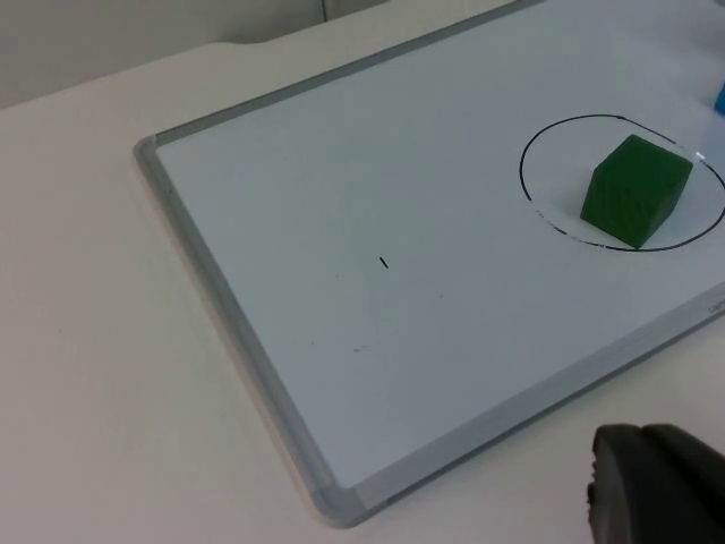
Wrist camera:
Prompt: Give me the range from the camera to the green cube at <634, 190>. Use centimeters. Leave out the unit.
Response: 47.0

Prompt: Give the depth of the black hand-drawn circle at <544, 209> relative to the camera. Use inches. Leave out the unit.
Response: 20.8

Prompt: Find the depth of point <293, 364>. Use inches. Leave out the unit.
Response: 17.8

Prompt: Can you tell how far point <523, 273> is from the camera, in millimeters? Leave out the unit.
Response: 491

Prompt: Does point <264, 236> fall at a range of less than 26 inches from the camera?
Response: Yes

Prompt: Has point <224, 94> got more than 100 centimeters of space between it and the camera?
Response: No

